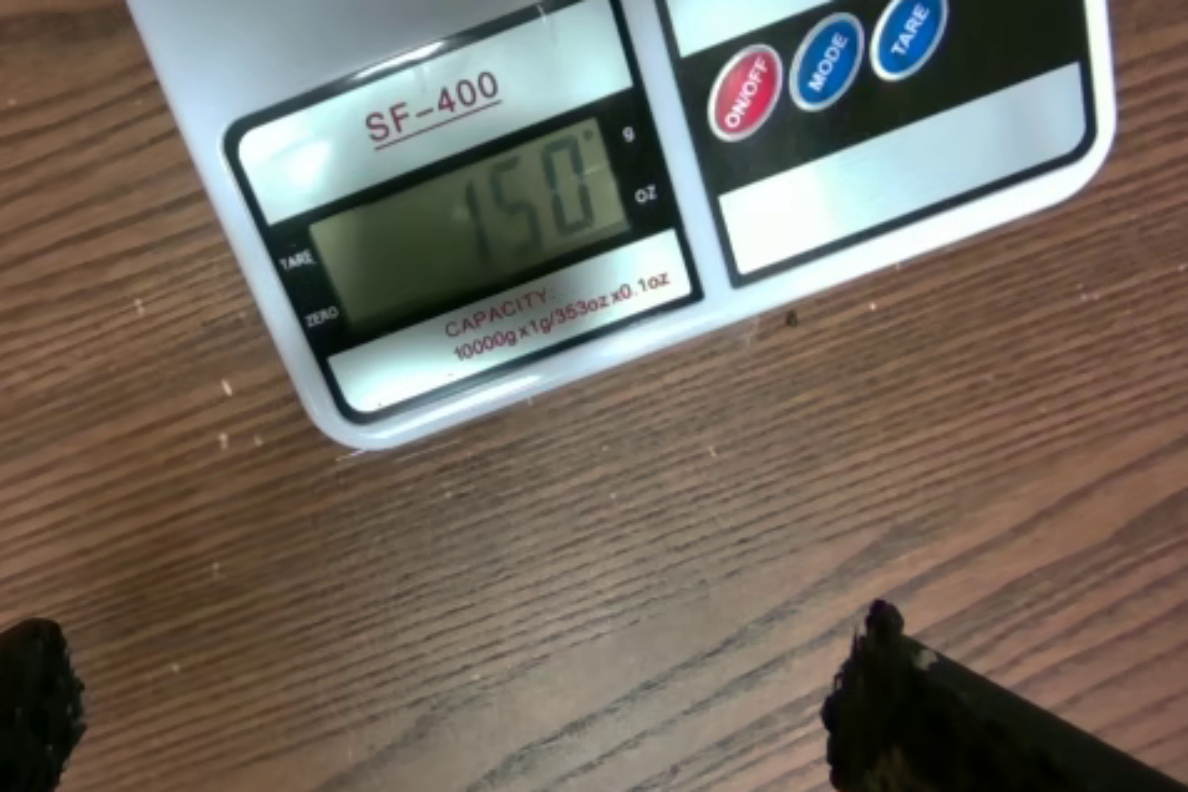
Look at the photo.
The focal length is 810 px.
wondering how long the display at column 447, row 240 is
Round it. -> About 0.05 m.
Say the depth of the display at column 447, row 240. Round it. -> About 0.14 m.
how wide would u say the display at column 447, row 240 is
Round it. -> About 0.02 m.
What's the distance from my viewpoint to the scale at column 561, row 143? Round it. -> About 0.14 m.
